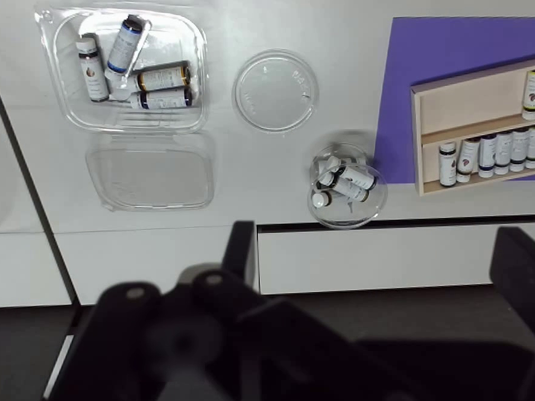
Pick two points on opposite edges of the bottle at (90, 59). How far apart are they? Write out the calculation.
True span ≈ 8.1 cm
Edge pixels: (84, 36), (101, 101)
Span in pixels = √((101 - 84)² + (101 - 36)²) = 67 px
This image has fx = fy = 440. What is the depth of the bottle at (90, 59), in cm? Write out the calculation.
Depth = focal length · true span / span in pixels = 440 · 8.1 / 67 = 53.2 cm
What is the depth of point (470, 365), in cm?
8.9
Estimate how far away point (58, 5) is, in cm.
53.0
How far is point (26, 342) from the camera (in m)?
0.79
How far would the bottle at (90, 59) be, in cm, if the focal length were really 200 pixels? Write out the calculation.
Depth = focal length · true span / span in pixels = 200 · 8.1 / 67 = 24.2 cm
